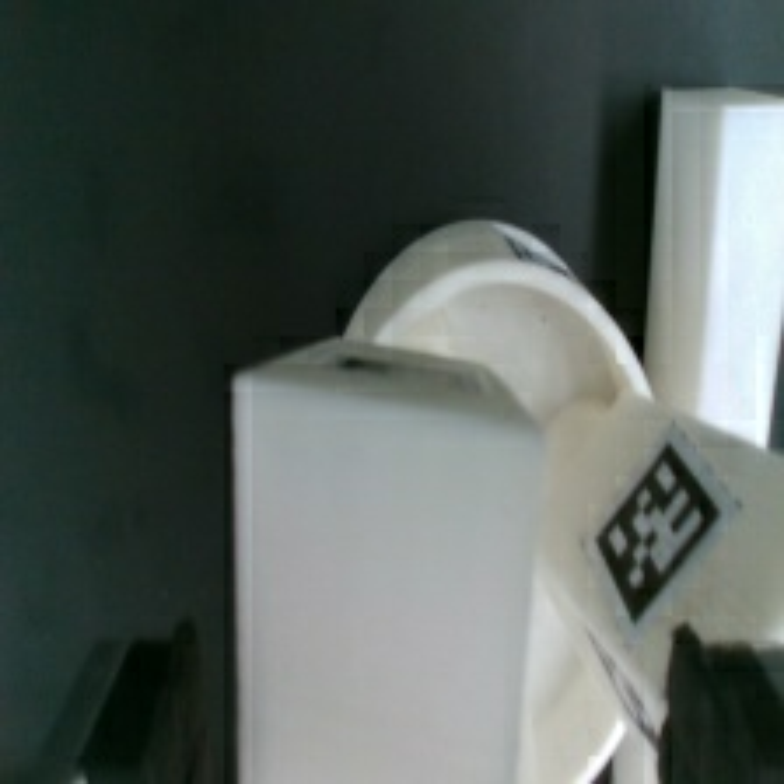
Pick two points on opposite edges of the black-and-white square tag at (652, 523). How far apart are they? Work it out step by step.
Real size ≈ 1.7 cm
Opposite edges: (623, 499), (690, 555)
Size in the image = sqrt((690 - 623)^2 + (555 - 499)^2) = 87 px
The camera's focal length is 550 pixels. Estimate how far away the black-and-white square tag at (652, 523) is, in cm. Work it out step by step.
Distance = focal length * real size / size in the image = 550 * 1.7 / 87 = 10.7 cm
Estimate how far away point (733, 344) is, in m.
0.140
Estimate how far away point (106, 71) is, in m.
0.150
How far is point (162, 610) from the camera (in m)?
0.182
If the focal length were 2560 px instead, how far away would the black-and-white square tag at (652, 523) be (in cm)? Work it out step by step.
Distance = focal length * real size / size in the image = 2560 * 1.7 / 87 = 50.0 cm
